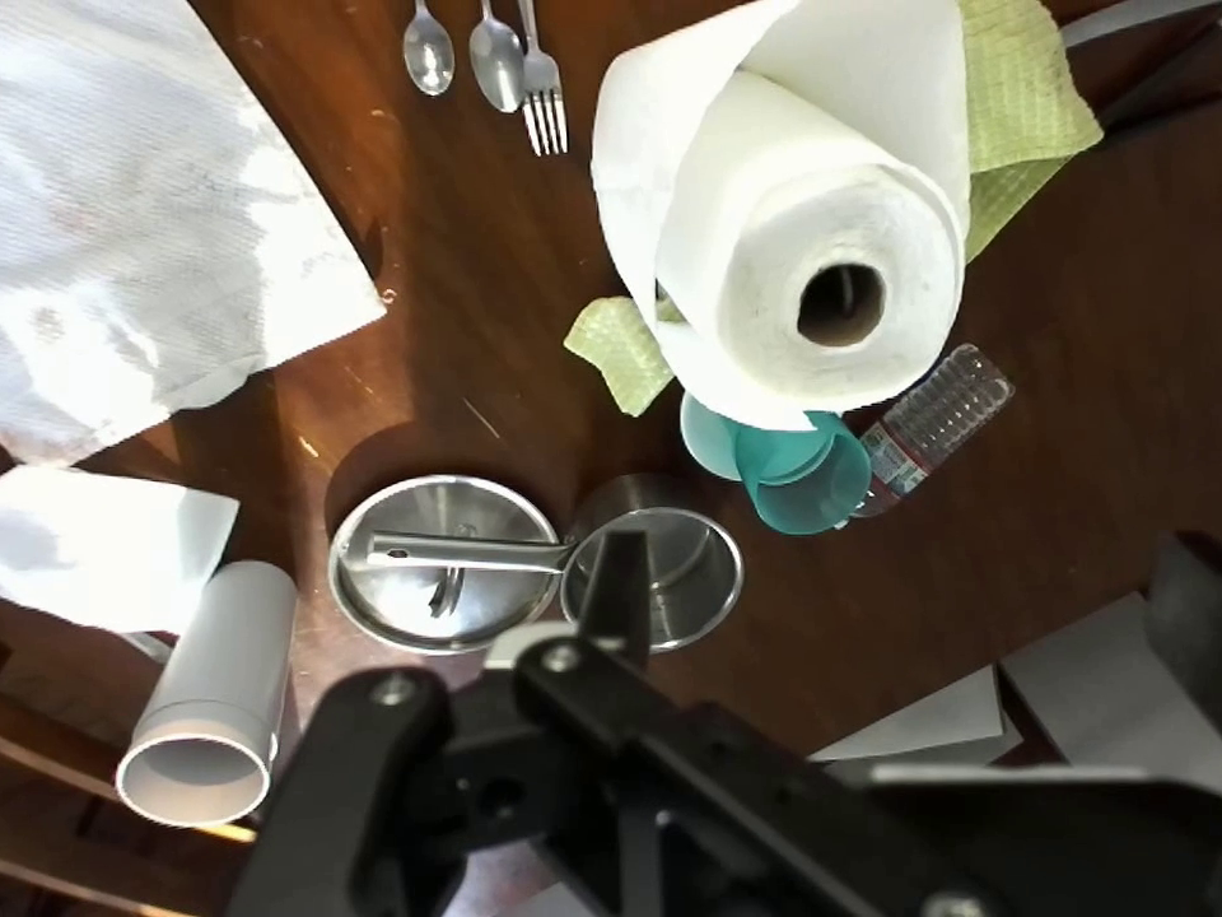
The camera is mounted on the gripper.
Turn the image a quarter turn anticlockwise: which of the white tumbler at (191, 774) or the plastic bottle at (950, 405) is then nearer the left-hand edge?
the plastic bottle
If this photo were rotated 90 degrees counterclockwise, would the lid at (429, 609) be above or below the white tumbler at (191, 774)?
above
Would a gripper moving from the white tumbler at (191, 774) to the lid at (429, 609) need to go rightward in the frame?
yes
